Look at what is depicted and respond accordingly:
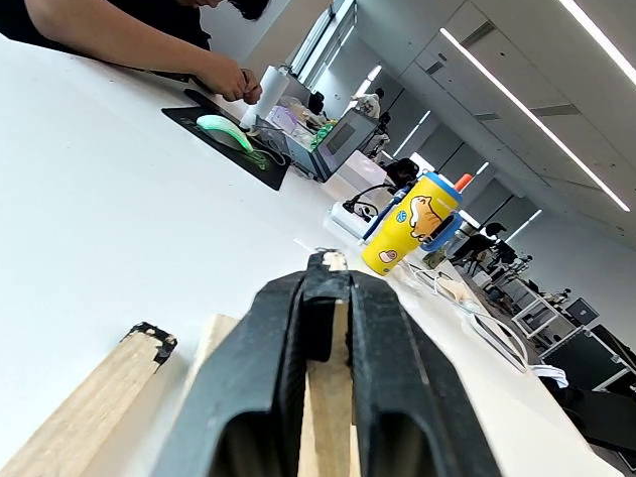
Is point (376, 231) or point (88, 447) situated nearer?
point (88, 447)

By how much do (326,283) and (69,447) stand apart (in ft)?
0.412

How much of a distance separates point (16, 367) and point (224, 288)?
145 millimetres

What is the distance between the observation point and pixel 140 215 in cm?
28.1

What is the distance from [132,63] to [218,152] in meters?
0.218

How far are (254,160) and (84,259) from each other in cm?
48.9

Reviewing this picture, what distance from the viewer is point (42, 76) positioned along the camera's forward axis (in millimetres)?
376

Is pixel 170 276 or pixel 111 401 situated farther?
pixel 170 276

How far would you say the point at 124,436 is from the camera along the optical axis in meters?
0.132

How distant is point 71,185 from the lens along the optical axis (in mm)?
257

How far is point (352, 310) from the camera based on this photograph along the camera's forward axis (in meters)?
0.074

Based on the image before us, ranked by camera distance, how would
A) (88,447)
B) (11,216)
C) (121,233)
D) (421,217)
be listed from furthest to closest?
(421,217) > (121,233) > (11,216) > (88,447)

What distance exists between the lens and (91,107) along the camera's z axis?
39.0 centimetres

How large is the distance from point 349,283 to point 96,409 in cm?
13.2

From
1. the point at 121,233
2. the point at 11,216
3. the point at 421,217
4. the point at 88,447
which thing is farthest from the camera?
the point at 421,217

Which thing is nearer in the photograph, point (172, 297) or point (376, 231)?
point (172, 297)

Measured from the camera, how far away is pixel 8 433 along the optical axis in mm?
114

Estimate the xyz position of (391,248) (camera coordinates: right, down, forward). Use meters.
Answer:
(0.139, 0.020, 0.573)

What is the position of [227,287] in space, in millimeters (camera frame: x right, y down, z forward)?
(-82, 45, 274)

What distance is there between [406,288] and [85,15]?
2.356ft

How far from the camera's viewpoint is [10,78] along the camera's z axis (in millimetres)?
326

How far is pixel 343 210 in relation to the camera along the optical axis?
71.4 cm

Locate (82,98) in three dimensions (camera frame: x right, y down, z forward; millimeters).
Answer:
(-291, -172, 394)
